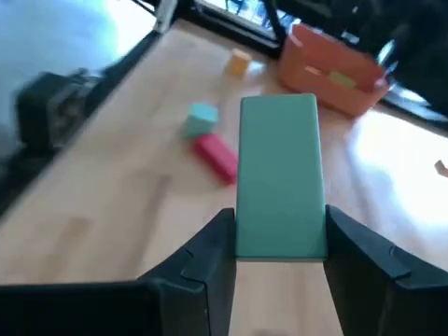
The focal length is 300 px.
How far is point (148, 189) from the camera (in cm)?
26.6
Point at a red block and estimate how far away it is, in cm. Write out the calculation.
Location: (211, 148)
Endpoints: (209, 166), (229, 148)
Span in pixels = √((229 − 209)² + (166 − 148)²) = 27 px
True span ≈ 2.8 cm
Distance = focal length × true span ÷ span in pixels = 300 × 2.8 ÷ 27 = 31.1 cm
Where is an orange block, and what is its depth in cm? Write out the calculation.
Location: (240, 61)
Endpoints: (233, 76), (243, 52)
Span in pixels = √((243 − 233)² + (76 − 52)²) = 26 px
True span ≈ 4.1 cm
Distance = focal length × true span ÷ span in pixels = 300 × 4.1 ÷ 26 = 47.3 cm
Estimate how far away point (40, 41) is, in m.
1.828
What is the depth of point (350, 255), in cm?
7.7
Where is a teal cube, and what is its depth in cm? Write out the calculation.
Location: (203, 119)
Endpoints: (196, 136), (207, 104)
Span in pixels = √((207 − 196)² + (136 − 104)²) = 34 px
True span ≈ 3.8 cm
Distance = focal length × true span ÷ span in pixels = 300 × 3.8 ÷ 34 = 33.5 cm
